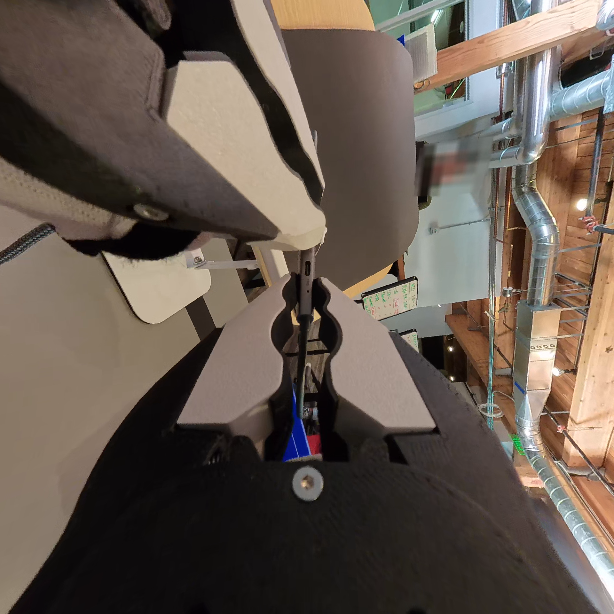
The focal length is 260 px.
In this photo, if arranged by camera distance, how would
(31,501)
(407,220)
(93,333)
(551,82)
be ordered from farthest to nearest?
1. (551,82)
2. (407,220)
3. (93,333)
4. (31,501)

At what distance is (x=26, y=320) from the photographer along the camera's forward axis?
0.687 ft

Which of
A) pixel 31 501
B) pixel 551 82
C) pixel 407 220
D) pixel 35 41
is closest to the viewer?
pixel 35 41

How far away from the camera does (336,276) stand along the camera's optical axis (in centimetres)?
36.5

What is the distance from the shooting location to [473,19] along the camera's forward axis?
268.7 centimetres

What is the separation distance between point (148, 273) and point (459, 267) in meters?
4.941

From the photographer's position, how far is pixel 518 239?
345.1 cm

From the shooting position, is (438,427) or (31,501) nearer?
(438,427)

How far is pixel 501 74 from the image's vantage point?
9.035 feet

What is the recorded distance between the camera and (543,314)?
2.808 m

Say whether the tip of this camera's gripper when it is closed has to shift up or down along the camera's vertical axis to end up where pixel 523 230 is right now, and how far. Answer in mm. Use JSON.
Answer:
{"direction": "up", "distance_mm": 976}

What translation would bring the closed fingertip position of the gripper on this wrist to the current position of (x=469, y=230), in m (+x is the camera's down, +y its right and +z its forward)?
(-1.211, 2.598, 3.955)

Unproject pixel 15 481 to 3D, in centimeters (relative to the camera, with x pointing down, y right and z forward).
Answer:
(12.9, -21.5, 19.0)

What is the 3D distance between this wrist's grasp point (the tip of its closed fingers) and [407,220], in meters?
0.381

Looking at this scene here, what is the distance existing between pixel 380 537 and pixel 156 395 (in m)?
0.062

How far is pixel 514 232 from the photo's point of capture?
3.343m

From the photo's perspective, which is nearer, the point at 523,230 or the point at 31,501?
the point at 31,501

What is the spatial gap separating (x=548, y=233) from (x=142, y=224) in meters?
3.581

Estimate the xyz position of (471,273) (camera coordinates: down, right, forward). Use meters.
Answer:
(-0.567, 2.793, 4.372)

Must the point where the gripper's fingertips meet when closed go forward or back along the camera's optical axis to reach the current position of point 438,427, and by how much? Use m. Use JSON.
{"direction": "back", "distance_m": 0.088}

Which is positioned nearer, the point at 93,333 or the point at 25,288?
the point at 25,288

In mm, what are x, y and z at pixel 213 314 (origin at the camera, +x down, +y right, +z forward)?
(13, -163, 449)

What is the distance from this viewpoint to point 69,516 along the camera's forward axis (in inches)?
8.53

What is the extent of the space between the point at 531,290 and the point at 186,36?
12.399 ft

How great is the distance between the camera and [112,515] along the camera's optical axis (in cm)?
4.8

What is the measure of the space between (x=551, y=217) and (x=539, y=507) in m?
3.716

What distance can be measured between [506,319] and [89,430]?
16.063 feet
